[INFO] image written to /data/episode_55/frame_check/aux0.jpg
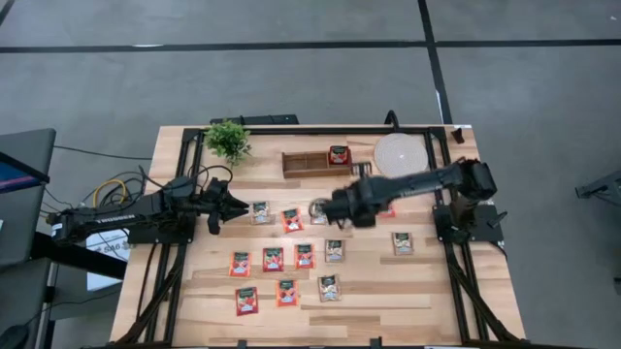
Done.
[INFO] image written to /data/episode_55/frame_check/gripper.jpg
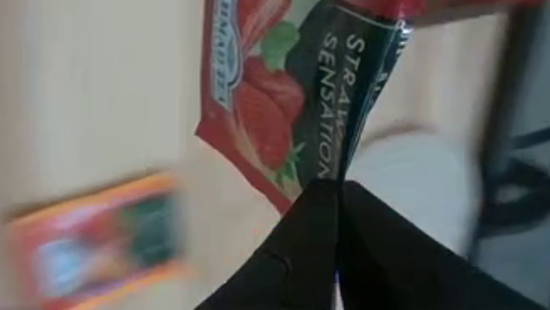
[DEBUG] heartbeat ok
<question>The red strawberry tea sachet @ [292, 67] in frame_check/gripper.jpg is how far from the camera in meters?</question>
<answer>0.120 m</answer>
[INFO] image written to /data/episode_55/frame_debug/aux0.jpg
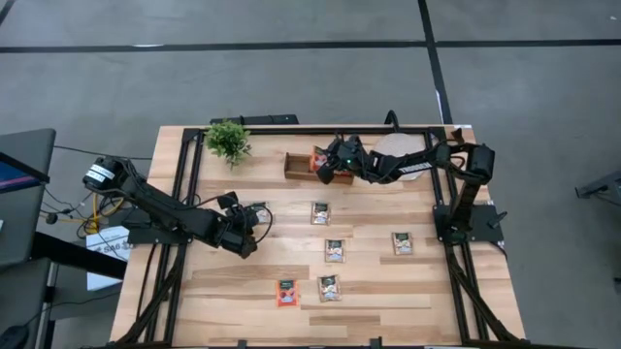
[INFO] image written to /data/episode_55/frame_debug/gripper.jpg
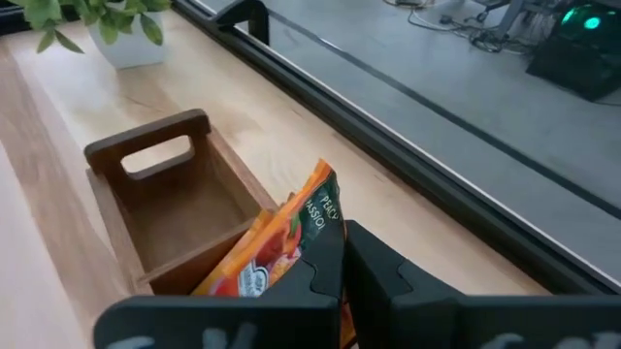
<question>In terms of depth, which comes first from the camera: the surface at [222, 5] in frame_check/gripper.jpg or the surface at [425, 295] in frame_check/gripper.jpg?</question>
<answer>The surface at [425, 295] in frame_check/gripper.jpg</answer>
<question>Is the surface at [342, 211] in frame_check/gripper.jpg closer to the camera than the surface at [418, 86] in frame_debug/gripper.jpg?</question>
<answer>Yep</answer>
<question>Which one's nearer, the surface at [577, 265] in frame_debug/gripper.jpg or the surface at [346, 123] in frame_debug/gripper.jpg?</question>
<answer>The surface at [577, 265] in frame_debug/gripper.jpg</answer>
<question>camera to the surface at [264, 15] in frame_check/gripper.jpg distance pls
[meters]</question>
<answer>0.124 m</answer>
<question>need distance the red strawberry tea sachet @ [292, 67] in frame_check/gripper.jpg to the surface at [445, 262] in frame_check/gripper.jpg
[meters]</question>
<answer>0.061 m</answer>
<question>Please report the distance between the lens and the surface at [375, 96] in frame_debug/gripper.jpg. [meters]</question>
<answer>1.834 m</answer>
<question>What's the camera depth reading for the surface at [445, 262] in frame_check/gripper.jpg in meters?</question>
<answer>0.072 m</answer>
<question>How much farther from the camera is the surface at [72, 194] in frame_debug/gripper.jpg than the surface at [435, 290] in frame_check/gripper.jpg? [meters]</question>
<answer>0.158 m</answer>
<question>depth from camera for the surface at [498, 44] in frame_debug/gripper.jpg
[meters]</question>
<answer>2.346 m</answer>
